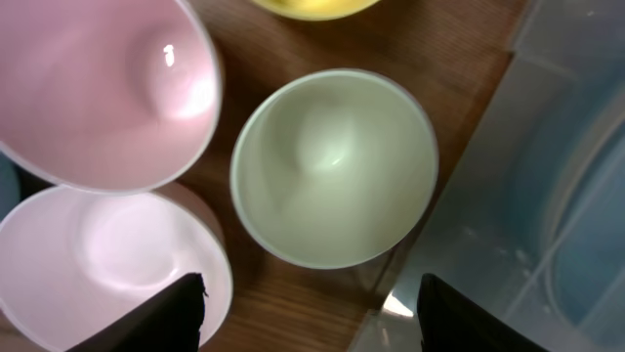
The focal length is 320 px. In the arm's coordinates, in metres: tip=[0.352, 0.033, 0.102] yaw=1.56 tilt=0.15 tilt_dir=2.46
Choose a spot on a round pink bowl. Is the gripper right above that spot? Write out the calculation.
Round pink bowl: at (111, 79)
Where the gripper would land: (297, 183)
Gap right in the image ≈ -0.095 m
Gap up in the image ≈ 0.057 m
Image right, in the arm's axes = (cos(yaw), sin(yaw)) = (cos(1.56), sin(1.56)) = (0.011, 1.000)
Image up, in the arm's axes = (-sin(yaw), cos(yaw)) = (-1.000, 0.011)
Move = gap right × image right + gap up × image up = -0.095 × (0.011, 1.000) + 0.057 × (-1.000, 0.011) = (-0.058, -0.094) m
Target = tip + move = (0.352, 0.033) + (-0.058, -0.094) = (0.294, -0.061) m
Distance to move = √((-0.058)² + (-0.094)²) = 0.110 m
Lined up (within 0.02 m)? 0.110 ≥ 0.02, so no
